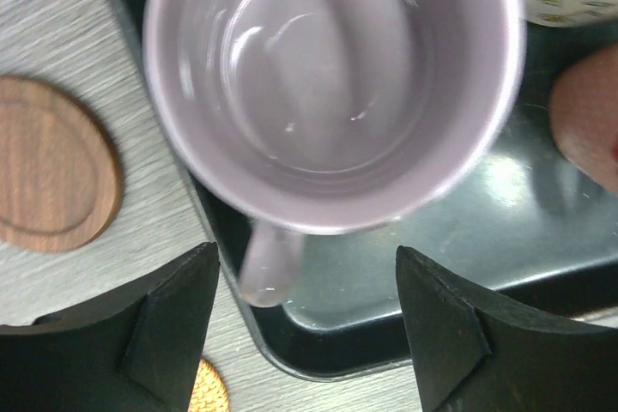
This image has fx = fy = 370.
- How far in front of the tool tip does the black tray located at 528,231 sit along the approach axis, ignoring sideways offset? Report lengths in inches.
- 1.3 inches
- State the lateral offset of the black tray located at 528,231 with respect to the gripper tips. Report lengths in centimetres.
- right 11.7 centimetres
